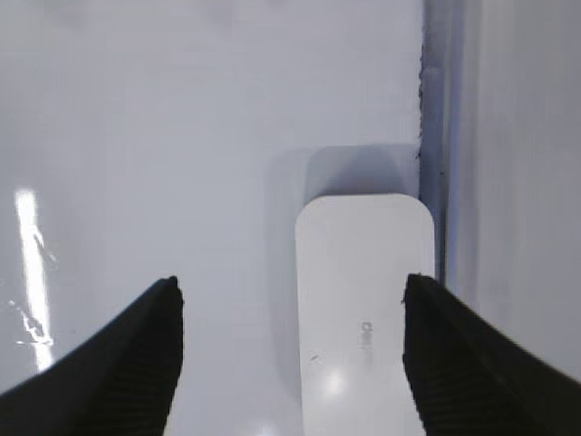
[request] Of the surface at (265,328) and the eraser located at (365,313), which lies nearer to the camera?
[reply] the eraser located at (365,313)
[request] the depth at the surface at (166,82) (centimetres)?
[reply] 23.8 centimetres
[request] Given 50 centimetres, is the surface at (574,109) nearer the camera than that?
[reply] yes
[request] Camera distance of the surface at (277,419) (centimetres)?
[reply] 27.1 centimetres
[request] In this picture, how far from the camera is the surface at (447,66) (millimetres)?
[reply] 228 millimetres
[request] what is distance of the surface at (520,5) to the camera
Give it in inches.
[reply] 8.8 inches
